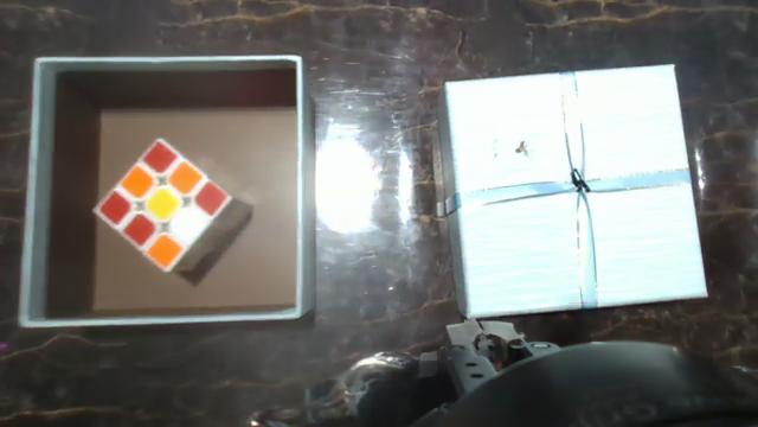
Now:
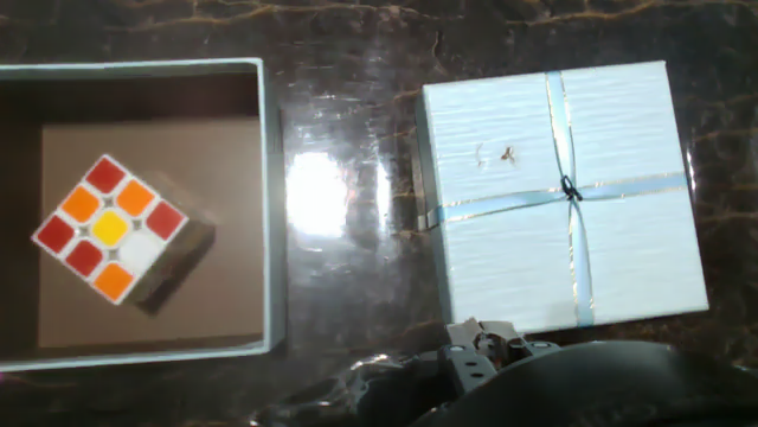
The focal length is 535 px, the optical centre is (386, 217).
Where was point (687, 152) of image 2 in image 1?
[695, 150]
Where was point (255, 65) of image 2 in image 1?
[294, 62]
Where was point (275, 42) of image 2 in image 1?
[311, 39]
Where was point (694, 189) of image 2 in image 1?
[700, 185]
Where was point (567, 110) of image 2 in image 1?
[579, 108]
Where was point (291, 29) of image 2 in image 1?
[326, 27]
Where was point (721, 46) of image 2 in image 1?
[731, 51]
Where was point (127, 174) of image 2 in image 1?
[178, 157]
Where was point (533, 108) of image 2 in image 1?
[547, 105]
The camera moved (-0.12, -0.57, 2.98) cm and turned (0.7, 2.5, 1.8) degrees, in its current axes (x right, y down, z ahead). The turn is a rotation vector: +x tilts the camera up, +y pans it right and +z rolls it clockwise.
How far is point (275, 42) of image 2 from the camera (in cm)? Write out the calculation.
Same point in image 1: (311, 39)
Lens distortion: small
Corrected for the turn = (311, 39) rotated by (-0.7, -2.5, -1.8) degrees = (282, 48)
Shift in x = 282 - 275 = 7 px, too small to triangulate
Depth by eye ≈ 34.1 cm
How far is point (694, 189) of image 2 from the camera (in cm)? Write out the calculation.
Same point in image 1: (700, 185)
Lens distortion: small
Corrected for the turn = (700, 185) rotated by (-0.7, -2.5, -1.8) degrees = (668, 183)
Shift in x = 668 - 694 = -26 px
Pixels from centre = 668 - 386 = 282 px
Depth = (focal length * move right - pixels from centre * move ahead) / shift = (535 * (-0.12) - 282 * 2.98) / (-26) = (-64.2 - 840.36) / (-26) = -904.56 / (-26) = 34.8 cm
